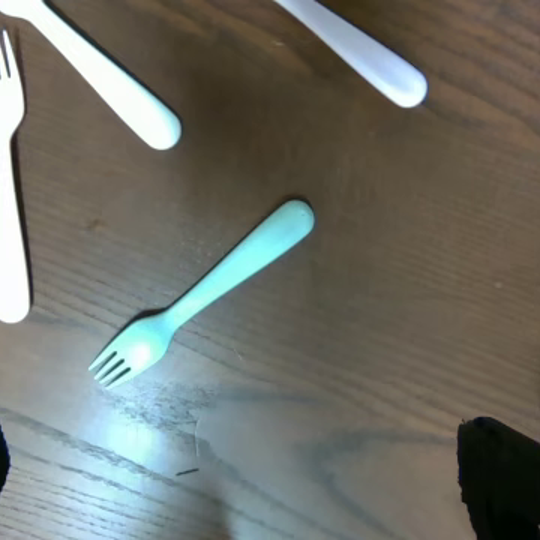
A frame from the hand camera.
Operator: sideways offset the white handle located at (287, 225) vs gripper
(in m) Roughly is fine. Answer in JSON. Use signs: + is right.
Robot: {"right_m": 0.04}
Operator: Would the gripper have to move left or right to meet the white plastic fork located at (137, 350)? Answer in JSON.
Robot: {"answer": "left"}
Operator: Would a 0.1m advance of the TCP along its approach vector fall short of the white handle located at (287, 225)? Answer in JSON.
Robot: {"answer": true}
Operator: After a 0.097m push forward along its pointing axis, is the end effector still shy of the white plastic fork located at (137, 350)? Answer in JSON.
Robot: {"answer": true}
